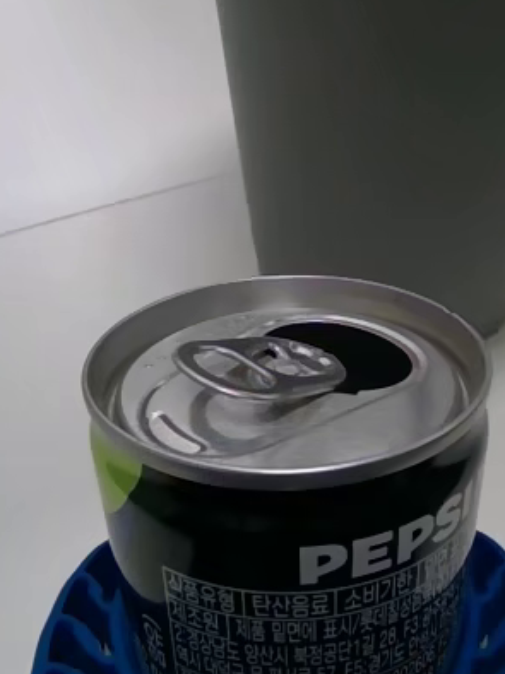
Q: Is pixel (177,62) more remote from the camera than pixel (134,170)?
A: Yes
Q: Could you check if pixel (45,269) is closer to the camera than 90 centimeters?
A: Yes
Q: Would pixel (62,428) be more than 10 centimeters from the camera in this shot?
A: Yes
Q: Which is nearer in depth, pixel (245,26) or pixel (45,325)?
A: pixel (245,26)
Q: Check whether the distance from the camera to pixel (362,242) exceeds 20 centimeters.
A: Yes
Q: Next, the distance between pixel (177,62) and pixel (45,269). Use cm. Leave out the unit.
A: 20.6
